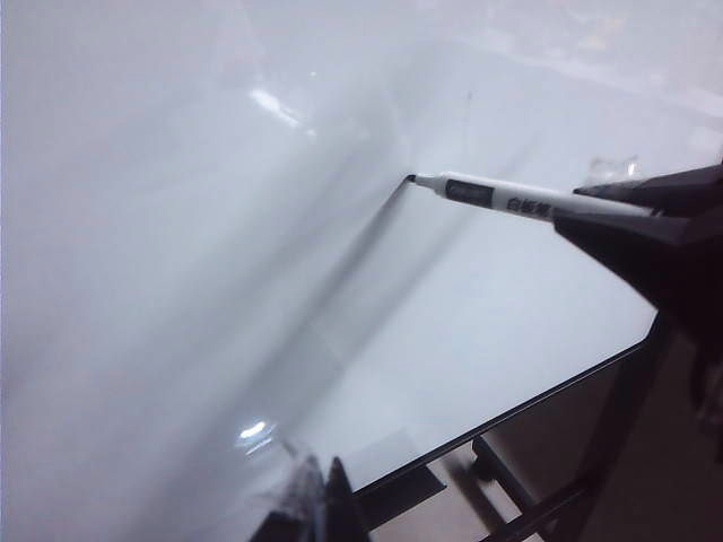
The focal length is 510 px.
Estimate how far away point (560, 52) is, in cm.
30.8
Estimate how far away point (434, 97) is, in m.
0.28
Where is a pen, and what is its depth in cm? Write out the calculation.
Position in the image: (533, 202)
Endpoints: (525, 216), (530, 187)
Apparent size = sqrt((530 - 525)^2 + (216 - 187)^2) = 29 px
Physical size: about 1.4 cm
Distance = focal length * physical size / apparent size = 510 * 1.4 / 29 = 24.6 cm
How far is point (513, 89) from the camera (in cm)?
30.6
